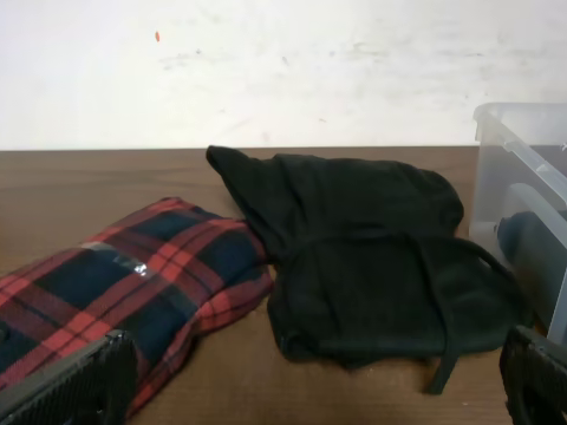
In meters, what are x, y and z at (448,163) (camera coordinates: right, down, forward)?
(0.239, -0.071, 0.538)

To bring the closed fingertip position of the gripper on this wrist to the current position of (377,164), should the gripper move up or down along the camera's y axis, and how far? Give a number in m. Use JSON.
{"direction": "up", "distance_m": 0.087}

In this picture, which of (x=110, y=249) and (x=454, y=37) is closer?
(x=110, y=249)

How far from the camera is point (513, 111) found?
1.112 feet

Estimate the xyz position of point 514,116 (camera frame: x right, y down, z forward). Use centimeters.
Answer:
(21.6, -9.0, 34.1)

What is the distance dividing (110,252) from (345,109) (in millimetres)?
396

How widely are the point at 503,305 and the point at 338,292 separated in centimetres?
12.1

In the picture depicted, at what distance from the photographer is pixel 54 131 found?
2.039ft

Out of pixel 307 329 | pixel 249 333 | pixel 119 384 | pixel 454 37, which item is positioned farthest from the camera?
pixel 454 37

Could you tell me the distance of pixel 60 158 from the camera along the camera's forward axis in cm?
60.6

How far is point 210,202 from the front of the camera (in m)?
0.474

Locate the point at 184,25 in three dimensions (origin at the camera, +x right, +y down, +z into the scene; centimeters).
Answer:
(-13.3, -25.4, 52.9)

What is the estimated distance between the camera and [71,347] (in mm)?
238

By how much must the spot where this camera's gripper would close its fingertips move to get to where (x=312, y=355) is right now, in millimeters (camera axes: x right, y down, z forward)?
(13, 60, 155)

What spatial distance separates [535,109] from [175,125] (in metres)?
0.481

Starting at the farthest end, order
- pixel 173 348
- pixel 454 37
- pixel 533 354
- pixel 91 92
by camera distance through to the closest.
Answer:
pixel 91 92, pixel 454 37, pixel 173 348, pixel 533 354

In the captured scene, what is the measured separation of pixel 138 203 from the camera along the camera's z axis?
0.483 metres

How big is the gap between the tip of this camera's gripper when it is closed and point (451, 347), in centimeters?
17.8

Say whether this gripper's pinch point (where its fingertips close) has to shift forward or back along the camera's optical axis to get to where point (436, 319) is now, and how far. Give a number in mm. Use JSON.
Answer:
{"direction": "forward", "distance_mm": 149}

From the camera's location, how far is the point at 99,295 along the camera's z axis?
0.882ft

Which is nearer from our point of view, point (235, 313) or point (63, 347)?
point (63, 347)

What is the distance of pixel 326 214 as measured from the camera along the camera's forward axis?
0.329 metres

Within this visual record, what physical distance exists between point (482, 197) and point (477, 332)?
150 mm

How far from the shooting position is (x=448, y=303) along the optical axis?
252mm

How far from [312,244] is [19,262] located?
0.300m

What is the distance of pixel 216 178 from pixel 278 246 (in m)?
0.236

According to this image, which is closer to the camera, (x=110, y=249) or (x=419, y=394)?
(x=419, y=394)
